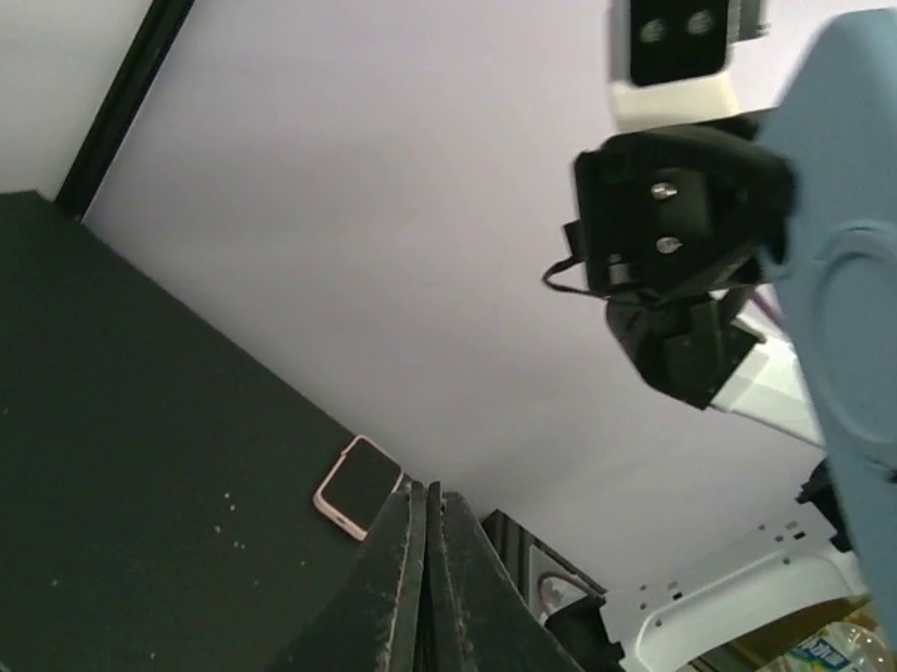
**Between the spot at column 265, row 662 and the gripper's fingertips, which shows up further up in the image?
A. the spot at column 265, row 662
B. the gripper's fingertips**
B

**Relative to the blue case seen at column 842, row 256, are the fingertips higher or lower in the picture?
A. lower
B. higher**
A

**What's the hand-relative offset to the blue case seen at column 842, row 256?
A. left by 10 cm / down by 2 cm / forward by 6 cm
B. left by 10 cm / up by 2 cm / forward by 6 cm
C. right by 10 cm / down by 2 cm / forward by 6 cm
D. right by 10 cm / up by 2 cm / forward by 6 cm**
D

